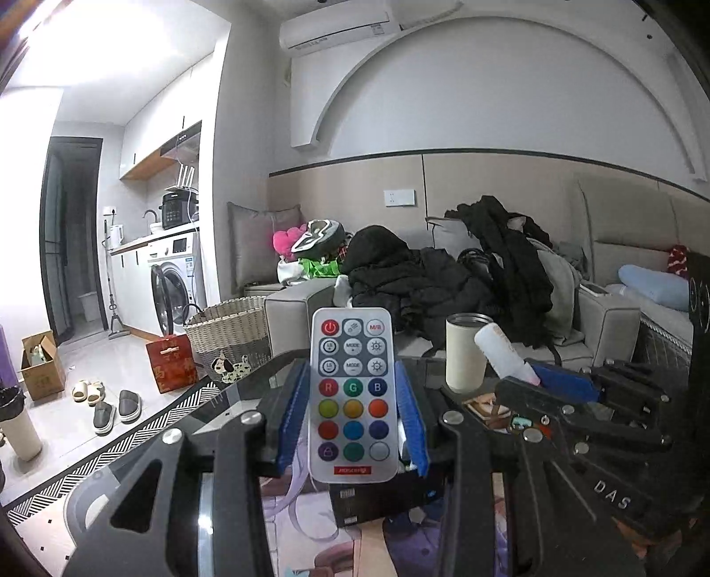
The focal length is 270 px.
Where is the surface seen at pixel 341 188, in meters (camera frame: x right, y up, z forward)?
(-0.074, 0.651, 1.581)

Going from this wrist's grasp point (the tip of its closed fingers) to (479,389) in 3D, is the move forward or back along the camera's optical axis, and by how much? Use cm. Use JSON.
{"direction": "forward", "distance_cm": 31.0}

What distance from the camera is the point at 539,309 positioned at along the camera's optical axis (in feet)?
2.333

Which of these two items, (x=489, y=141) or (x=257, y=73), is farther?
(x=257, y=73)

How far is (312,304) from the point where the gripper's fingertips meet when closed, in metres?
0.819

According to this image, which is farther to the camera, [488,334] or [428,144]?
[428,144]

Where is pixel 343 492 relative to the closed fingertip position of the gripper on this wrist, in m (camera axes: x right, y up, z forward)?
(-0.008, -0.133, 0.057)

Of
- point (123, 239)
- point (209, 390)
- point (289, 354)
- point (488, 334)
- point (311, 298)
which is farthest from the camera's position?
point (123, 239)

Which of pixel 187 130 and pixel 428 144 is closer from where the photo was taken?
pixel 428 144

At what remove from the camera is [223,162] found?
1.311 metres

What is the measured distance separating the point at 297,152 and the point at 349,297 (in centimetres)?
117.0

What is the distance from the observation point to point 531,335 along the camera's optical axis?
756mm

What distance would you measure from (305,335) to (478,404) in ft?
2.133

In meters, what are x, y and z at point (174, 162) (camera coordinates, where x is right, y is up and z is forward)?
(-1.787, 1.332, 2.055)

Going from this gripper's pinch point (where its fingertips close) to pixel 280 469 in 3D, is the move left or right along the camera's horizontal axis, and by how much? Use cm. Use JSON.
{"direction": "left", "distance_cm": 2.1}

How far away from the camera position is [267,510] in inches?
8.48

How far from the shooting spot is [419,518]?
0.203 meters

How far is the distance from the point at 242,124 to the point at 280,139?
33.9 cm

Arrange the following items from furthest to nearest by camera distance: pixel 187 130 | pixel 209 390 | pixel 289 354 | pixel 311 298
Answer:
1. pixel 187 130
2. pixel 209 390
3. pixel 311 298
4. pixel 289 354

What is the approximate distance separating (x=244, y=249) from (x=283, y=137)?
90.6 centimetres

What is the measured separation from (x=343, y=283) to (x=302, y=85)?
1474 mm

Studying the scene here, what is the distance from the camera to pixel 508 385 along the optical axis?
0.436 ft

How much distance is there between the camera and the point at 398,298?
101.1 centimetres

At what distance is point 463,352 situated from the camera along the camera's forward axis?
42.1 centimetres

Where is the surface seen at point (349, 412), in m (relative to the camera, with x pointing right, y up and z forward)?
(-0.002, -0.053, 0.115)

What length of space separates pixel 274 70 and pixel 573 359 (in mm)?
2540

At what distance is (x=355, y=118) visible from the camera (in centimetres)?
148.5
